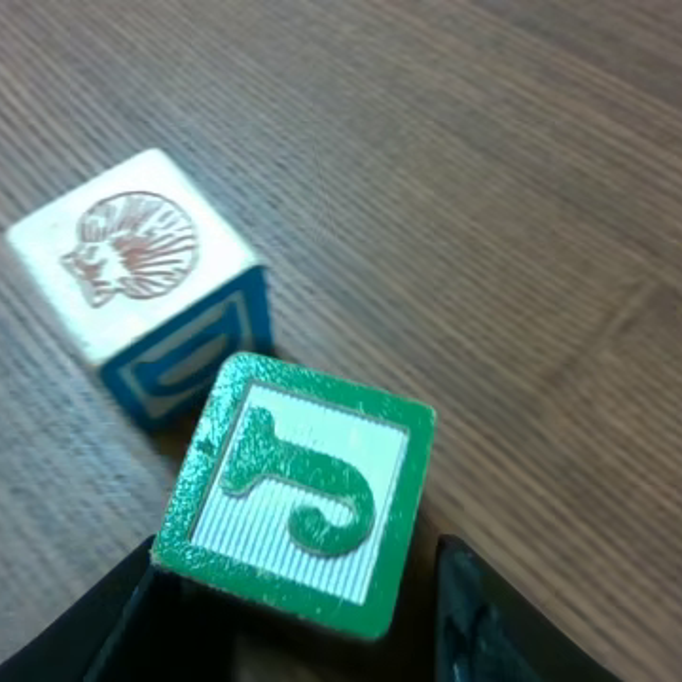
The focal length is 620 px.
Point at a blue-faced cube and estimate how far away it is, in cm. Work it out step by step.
Pixel: (143, 266)
Opposite edges: (70, 336), (238, 233)
Apparent span = √((238 − 70)² + (336 − 233)²) = 197 px
Physical span ≈ 2.9 cm
Depth = focal length × physical span ÷ apparent span = 620 × 2.9 ÷ 197 = 9.1 cm
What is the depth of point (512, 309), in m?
0.124
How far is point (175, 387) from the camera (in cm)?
10.6
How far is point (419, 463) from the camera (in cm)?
8.0
